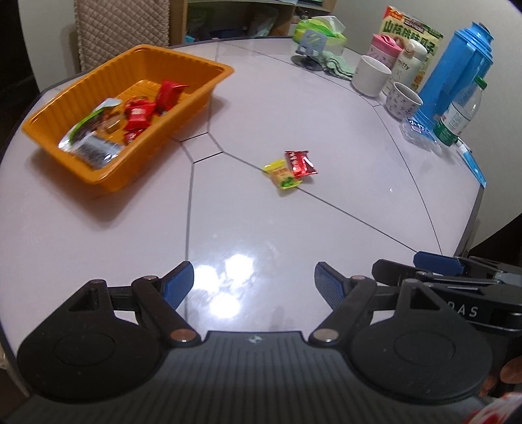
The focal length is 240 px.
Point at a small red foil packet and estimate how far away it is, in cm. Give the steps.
Location: (301, 167)
Endpoints: (290, 166), (309, 159)
Apparent size = √((309 − 290)² + (166 − 159)²) = 20 px
Real size ≈ 2.8 cm
Depth = focal length × real size ÷ apparent size = 240 × 2.8 ÷ 20 = 33.6 cm
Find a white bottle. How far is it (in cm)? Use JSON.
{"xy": [408, 64], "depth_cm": 45.3}
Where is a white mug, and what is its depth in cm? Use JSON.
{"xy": [370, 75], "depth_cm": 46.8}
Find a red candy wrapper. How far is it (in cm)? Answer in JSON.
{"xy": [167, 98], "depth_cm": 32.4}
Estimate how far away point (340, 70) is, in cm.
53.2
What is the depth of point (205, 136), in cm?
34.0
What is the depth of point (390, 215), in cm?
32.8
